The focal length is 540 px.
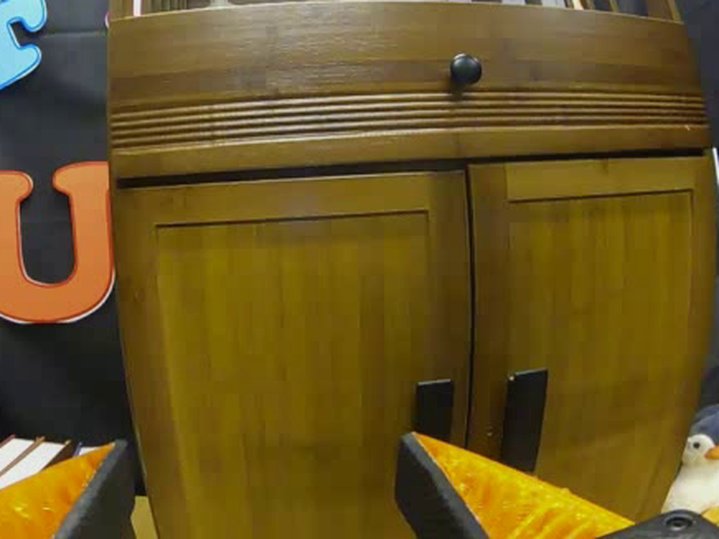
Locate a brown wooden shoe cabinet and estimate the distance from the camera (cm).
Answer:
(401,111), 37.8 cm

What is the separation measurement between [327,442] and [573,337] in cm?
23.0

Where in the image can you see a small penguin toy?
(713,459)

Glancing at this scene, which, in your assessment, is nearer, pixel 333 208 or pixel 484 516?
pixel 484 516

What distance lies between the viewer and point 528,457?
43.3 centimetres

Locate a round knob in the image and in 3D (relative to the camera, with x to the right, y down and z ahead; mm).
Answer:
[464,70], at (84, -168, 369)

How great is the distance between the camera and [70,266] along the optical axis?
2.494ft

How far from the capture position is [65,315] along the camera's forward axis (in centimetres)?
76.3

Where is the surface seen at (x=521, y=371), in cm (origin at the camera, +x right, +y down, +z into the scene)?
(13.9, 9.9, 42.7)

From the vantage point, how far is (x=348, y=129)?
1.222ft

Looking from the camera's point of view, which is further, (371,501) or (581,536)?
(371,501)

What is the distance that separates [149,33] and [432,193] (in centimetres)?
26.0

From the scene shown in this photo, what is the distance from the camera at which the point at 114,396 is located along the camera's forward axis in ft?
2.62

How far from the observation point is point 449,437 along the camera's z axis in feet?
1.38

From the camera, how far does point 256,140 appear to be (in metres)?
0.36

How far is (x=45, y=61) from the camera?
71.3 cm

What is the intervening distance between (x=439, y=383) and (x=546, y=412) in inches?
4.68

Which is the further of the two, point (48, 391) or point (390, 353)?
point (48, 391)

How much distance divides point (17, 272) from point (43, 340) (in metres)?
0.14

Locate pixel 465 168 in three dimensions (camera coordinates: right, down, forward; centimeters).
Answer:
(8.4, -8.6, 39.6)
